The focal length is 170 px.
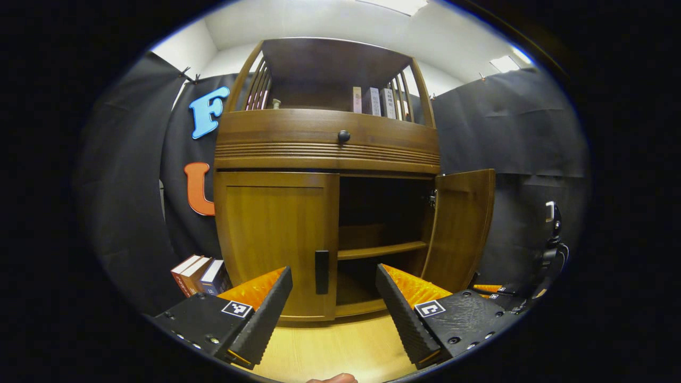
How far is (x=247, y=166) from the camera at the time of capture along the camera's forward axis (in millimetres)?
290

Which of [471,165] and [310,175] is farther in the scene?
[471,165]

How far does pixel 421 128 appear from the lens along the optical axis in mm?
380

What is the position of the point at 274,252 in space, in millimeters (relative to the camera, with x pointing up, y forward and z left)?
(-147, 330, 140)

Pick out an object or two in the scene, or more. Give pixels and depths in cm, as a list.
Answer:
- brown wooden double-door shoe cabinet [276,234]: 32.5 cm

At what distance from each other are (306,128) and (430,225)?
414mm

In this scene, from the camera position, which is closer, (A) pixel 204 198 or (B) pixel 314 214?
(B) pixel 314 214

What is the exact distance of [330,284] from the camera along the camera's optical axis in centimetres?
37.1

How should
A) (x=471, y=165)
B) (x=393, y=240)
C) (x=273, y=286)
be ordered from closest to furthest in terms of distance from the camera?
(x=273, y=286) < (x=393, y=240) < (x=471, y=165)

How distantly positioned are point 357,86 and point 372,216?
2.243ft

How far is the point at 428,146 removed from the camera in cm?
38.6

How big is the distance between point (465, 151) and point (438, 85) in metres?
0.814

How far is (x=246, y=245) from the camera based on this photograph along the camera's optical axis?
0.312m

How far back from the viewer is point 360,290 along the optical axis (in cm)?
55.0

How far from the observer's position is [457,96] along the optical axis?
0.789 m

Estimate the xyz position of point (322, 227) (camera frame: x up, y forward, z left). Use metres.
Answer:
(-0.082, 0.346, 0.035)

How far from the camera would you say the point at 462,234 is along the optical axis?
30.7 centimetres

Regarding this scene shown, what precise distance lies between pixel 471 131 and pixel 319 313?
4.197 feet
